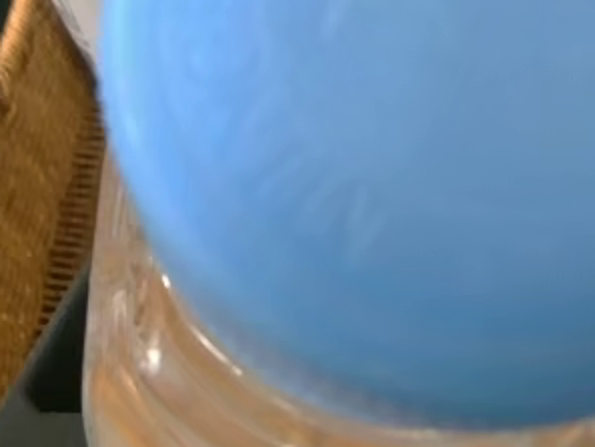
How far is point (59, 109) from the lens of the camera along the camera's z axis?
0.962ft

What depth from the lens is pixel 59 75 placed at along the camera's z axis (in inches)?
11.57

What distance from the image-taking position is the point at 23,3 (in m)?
0.274

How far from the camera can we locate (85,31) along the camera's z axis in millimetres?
271

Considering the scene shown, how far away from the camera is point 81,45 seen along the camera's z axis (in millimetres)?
283

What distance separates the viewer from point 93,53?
286 mm
